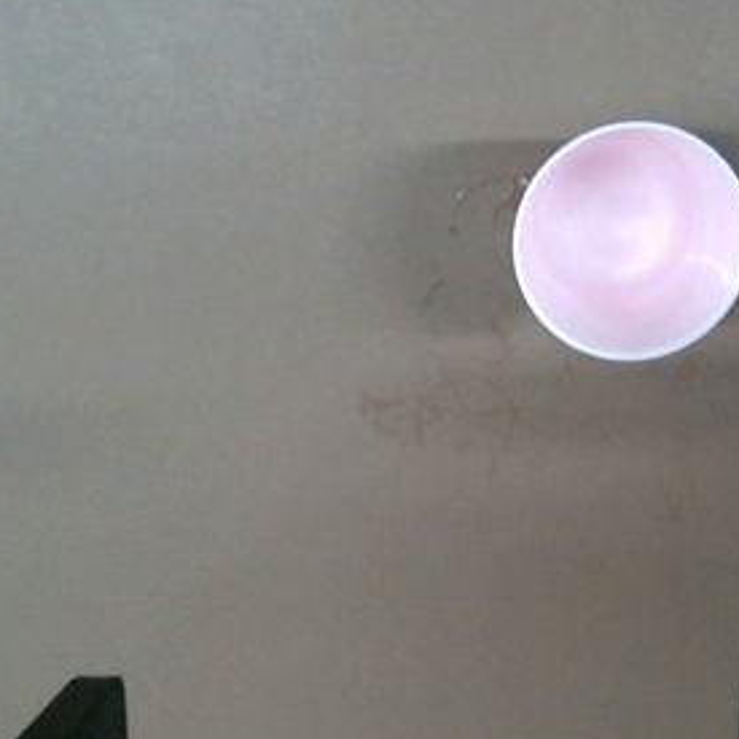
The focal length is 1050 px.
How far into the scene is the cup at <632, 240>, counting from the camera, in cm?
=> 38.5 cm
With the gripper opened to 4 cm, will the cup at <632, 240> fit between the fingers?
=> No
